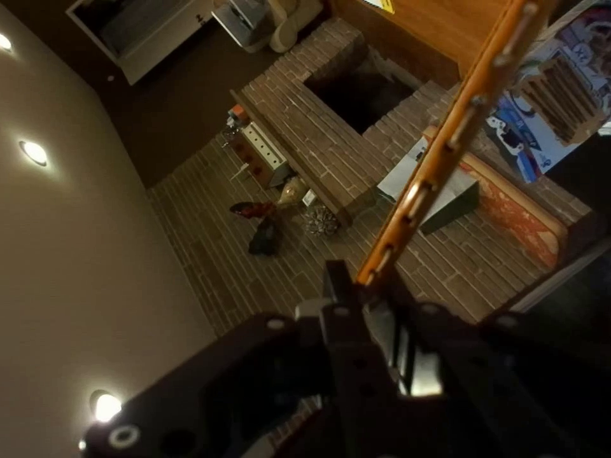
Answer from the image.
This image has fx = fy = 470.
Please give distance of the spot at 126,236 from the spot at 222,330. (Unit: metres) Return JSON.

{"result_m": 0.99}

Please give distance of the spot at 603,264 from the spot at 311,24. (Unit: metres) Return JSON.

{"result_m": 3.01}

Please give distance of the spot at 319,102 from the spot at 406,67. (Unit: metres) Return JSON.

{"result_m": 0.72}

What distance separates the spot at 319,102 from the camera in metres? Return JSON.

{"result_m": 3.80}

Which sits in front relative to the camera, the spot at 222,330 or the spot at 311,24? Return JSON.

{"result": "spot at 222,330"}

